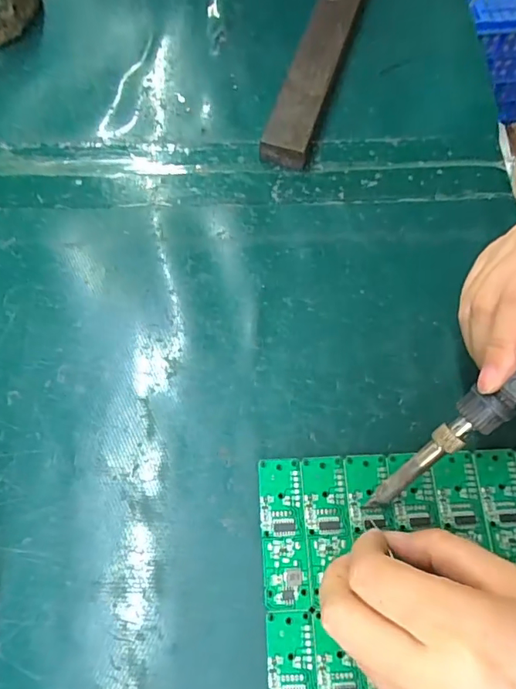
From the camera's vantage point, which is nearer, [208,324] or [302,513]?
[302,513]

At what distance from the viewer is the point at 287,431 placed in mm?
257

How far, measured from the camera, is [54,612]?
0.713 feet

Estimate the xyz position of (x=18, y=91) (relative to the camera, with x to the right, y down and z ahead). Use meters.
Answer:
(-0.164, -0.172, 0.342)

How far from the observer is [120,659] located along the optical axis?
21.0 cm

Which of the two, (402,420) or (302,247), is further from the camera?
(302,247)

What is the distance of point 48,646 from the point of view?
211 millimetres

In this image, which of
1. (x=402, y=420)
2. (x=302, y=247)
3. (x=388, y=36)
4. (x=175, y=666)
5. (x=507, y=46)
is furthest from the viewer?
(x=507, y=46)

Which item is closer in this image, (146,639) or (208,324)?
(146,639)

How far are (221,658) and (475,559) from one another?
0.398 feet

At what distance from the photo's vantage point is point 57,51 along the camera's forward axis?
35.5 cm

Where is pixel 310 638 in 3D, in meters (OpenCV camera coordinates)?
(0.023, 0.131, 0.207)

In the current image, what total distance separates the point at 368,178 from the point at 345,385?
0.468 ft

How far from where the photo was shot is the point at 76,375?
10.49 inches

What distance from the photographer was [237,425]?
256mm

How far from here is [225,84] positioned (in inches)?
13.81

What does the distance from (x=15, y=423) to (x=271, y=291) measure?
16.1cm

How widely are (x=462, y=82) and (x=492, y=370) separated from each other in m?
0.264

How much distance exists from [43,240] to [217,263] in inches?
4.25

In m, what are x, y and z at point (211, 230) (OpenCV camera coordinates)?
(-0.029, -0.069, 0.303)

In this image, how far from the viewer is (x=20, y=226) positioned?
30.1 centimetres

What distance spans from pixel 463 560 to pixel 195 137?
0.965 ft

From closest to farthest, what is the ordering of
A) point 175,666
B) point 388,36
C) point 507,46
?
point 175,666 < point 388,36 < point 507,46
